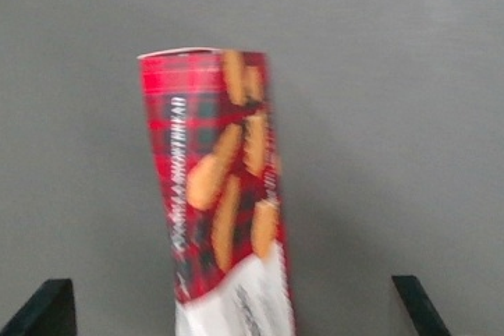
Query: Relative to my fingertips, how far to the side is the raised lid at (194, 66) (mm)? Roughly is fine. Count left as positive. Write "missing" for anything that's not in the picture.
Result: missing
